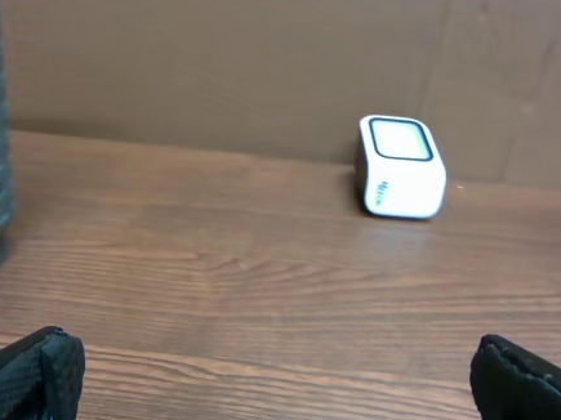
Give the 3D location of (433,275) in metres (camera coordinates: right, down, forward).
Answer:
(0.150, 0.064, 0.414)

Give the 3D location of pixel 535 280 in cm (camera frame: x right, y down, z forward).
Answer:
(25.6, 7.1, 42.3)

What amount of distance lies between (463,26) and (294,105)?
0.24 m

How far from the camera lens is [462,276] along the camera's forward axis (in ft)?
1.37

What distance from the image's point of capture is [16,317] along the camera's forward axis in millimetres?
313

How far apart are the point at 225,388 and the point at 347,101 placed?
0.44 meters

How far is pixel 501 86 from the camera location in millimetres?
568

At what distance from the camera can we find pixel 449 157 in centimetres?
62.4

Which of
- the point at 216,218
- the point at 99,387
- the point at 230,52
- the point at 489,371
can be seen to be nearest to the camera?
the point at 489,371

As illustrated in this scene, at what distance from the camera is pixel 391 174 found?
47.7 cm

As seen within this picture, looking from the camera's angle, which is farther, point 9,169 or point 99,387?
point 9,169

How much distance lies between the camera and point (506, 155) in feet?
2.02

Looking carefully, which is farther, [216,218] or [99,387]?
[216,218]

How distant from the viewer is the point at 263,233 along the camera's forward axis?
445 millimetres

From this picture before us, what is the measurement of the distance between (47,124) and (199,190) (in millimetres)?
321

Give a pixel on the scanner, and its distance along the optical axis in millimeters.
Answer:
(400, 165), 480 millimeters

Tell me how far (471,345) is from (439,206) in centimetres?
23.6

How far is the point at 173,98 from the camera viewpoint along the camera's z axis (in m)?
0.61
